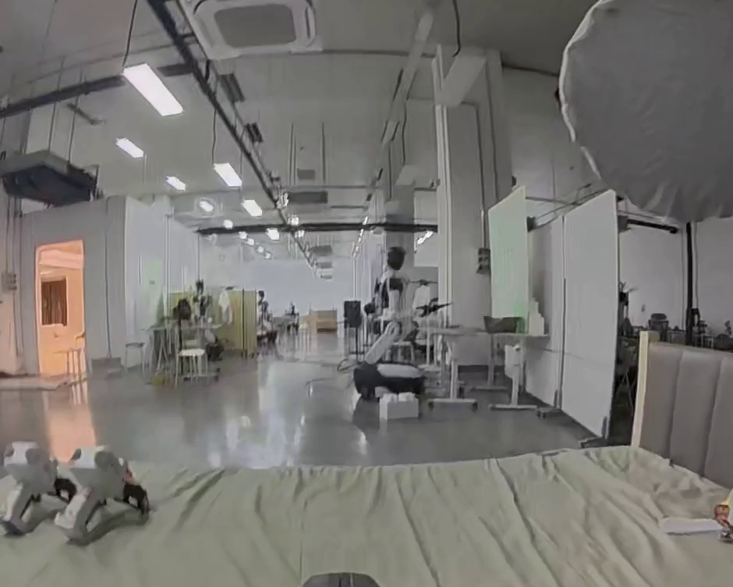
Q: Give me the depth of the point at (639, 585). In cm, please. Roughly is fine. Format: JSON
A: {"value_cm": 52}
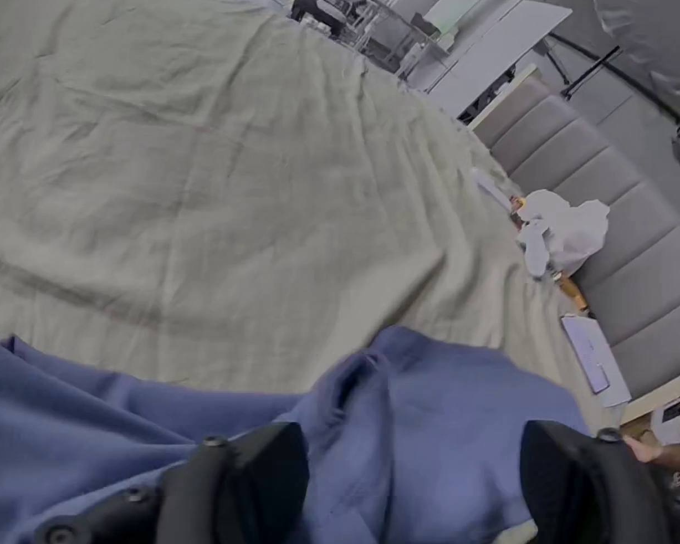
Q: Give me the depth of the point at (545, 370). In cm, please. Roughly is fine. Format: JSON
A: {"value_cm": 33}
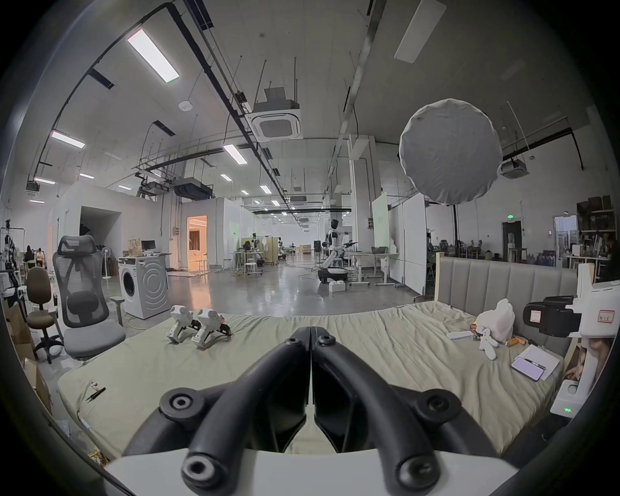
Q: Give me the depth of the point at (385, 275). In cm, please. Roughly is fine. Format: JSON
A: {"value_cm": 399}
